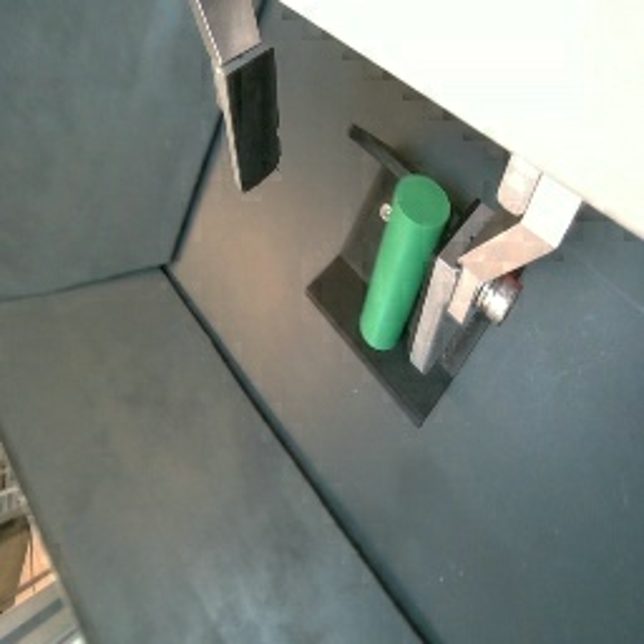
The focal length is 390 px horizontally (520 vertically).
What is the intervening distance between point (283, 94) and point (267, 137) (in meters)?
0.222

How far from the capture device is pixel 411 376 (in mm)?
294

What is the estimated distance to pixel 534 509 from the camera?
280mm

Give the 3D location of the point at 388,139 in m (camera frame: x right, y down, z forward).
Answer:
(0.059, -0.109, 0.311)

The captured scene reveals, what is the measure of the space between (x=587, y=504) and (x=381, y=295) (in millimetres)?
176

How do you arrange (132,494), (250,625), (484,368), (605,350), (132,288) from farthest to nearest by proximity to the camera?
(132,288)
(132,494)
(250,625)
(484,368)
(605,350)

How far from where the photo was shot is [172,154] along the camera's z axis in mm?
401

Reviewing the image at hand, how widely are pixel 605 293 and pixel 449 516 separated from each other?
0.544 ft

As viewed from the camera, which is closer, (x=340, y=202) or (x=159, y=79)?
(x=340, y=202)

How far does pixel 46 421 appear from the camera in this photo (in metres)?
0.398

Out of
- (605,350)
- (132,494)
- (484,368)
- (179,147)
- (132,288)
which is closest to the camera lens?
(605,350)

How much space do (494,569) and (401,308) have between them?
17.3 centimetres

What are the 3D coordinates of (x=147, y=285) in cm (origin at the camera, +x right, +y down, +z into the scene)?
(-19.4, -3.2, 45.3)

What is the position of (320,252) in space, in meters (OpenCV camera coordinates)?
(0.005, -0.046, 0.352)

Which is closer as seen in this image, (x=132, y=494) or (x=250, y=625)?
(x=250, y=625)

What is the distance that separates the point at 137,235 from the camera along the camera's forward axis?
1.424 ft

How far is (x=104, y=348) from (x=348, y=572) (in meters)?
0.307

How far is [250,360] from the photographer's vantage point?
1.334 ft

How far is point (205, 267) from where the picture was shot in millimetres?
428

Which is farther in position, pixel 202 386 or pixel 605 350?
pixel 202 386

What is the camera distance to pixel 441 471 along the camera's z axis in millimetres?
313

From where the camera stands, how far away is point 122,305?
0.445 m

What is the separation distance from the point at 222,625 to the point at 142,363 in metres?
0.211
